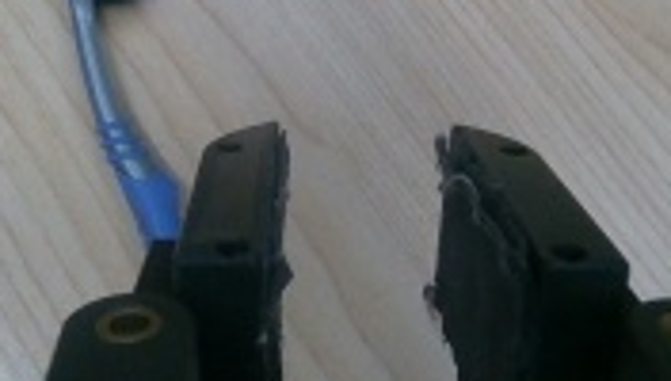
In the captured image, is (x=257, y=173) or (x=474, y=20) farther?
(x=474, y=20)

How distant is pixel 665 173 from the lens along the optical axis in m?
0.211

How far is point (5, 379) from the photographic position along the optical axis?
169mm

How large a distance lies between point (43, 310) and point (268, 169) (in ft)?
0.327

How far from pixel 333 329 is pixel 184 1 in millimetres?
83

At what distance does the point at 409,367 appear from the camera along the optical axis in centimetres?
18.9

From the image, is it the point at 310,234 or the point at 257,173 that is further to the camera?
the point at 310,234

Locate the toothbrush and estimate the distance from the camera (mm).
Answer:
(97,85), 175 mm

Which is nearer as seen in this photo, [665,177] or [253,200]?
[253,200]

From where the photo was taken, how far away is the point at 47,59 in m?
0.181

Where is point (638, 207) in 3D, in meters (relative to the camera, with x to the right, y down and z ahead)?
(0.074, 0.004, 0.208)

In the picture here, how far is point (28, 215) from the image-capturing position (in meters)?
0.175

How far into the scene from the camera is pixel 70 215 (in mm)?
177

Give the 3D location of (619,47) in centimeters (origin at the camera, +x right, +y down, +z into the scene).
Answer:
(7.2, -3.7, 21.4)

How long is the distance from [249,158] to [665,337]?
0.159 ft

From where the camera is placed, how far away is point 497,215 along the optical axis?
9.0cm

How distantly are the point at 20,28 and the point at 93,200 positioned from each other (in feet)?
0.139

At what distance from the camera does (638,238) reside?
0.680 ft
